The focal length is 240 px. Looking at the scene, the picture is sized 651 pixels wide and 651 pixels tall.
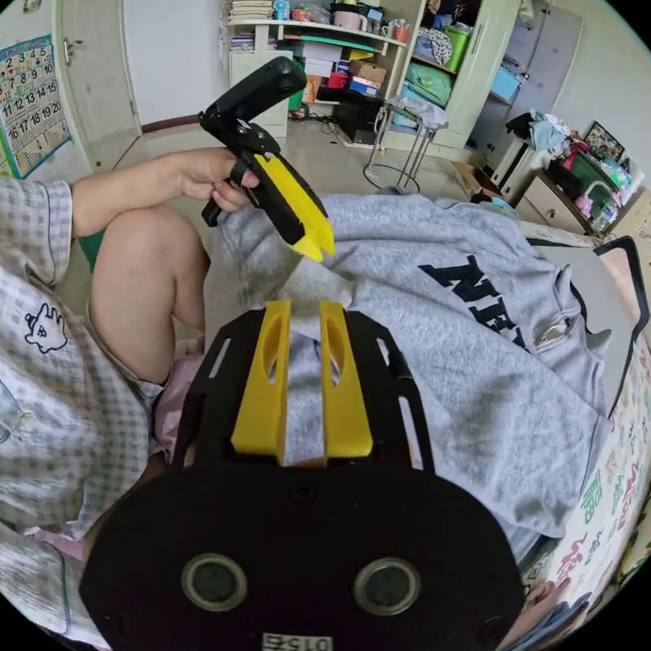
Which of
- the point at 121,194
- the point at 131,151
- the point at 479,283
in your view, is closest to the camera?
the point at 121,194

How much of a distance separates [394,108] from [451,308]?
1.430 meters

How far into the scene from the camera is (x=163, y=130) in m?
1.521

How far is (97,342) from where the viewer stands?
0.266 m

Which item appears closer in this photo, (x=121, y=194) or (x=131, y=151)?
(x=121, y=194)

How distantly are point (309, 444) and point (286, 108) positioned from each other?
2143mm

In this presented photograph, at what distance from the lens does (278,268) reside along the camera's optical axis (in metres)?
0.258

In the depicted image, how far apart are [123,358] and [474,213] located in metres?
0.716

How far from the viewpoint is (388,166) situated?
5.361ft

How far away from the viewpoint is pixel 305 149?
1577 mm

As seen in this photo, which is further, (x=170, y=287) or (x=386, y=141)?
(x=386, y=141)

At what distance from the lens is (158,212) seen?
272 millimetres

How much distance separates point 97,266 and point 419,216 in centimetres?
51.0

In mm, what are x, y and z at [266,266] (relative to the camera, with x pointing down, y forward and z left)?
(-66, 257, 66)

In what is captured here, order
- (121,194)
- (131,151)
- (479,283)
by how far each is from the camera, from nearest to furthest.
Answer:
1. (121,194)
2. (479,283)
3. (131,151)

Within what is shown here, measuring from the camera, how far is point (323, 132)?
1.765 m

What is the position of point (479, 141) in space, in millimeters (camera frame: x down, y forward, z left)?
(-2101, 1965, -1896)

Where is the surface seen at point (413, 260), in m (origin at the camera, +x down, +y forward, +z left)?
(-0.085, 0.300, -0.119)

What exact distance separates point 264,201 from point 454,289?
26.6cm

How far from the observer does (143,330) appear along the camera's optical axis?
0.323 m

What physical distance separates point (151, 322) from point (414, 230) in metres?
0.461

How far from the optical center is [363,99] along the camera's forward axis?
1.332 meters

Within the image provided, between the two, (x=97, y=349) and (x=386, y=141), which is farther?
(x=386, y=141)
